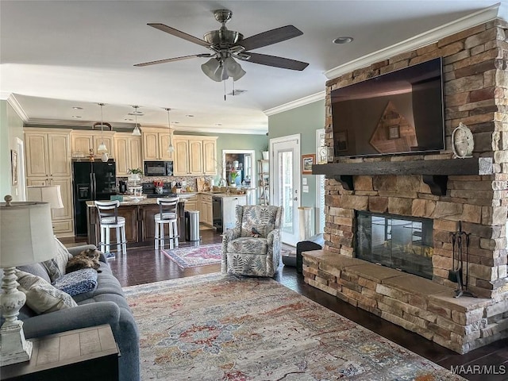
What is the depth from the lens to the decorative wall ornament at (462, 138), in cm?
295.3
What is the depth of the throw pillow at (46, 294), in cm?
223.6
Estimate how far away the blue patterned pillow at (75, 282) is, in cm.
281.6
